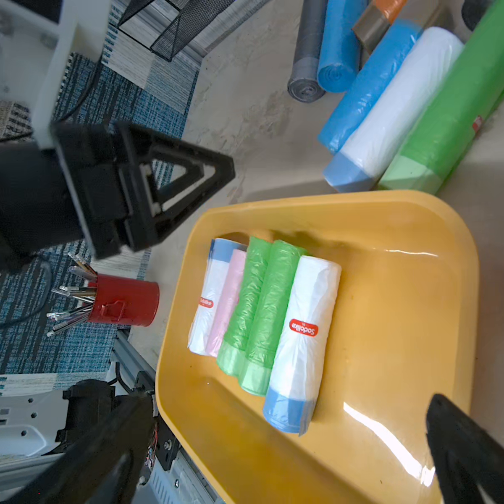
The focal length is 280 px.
If this photo is mirrored horizontally, which side of the blue roll at pixel x=384, y=64 will the grey roll at pixel x=305, y=90 be on, right or left?
[A] left [B] right
[B] right
To blur out the blue roll at pixel x=384, y=64 for privacy, which half of the image can stay sharp, left or right?
[A] right [B] left
[B] left
